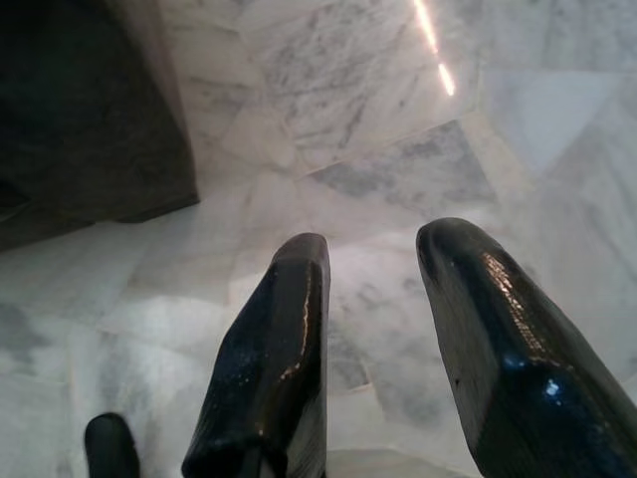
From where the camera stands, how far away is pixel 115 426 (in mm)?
632

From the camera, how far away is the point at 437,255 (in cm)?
8.5

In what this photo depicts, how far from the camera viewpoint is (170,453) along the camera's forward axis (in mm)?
628

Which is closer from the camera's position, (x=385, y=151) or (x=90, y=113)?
(x=90, y=113)

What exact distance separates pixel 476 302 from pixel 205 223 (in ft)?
2.265

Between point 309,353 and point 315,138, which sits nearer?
point 309,353

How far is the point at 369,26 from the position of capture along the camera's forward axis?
0.804 metres

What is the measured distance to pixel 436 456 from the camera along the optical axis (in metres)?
0.618

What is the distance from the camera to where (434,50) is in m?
0.792

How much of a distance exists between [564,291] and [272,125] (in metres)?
0.590

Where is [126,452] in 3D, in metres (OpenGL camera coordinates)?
(-0.300, -0.337, -0.622)

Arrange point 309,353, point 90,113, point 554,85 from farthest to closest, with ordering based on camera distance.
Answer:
point 554,85 → point 90,113 → point 309,353

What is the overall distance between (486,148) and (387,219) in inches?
9.03

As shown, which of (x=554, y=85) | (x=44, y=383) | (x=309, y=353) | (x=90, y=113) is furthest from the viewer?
(x=554, y=85)

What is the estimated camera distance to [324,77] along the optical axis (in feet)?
2.564

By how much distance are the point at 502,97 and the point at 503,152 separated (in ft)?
0.396

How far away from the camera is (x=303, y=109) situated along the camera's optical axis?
76.7 centimetres

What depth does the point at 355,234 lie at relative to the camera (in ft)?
2.301

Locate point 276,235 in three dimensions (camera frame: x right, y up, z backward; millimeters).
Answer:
(-77, -1, -705)

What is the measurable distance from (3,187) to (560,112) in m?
0.891

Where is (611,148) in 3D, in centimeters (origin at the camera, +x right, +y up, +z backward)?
(54.5, 16.1, -75.2)

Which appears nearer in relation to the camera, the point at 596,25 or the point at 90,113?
the point at 90,113

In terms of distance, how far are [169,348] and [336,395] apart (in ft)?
0.935
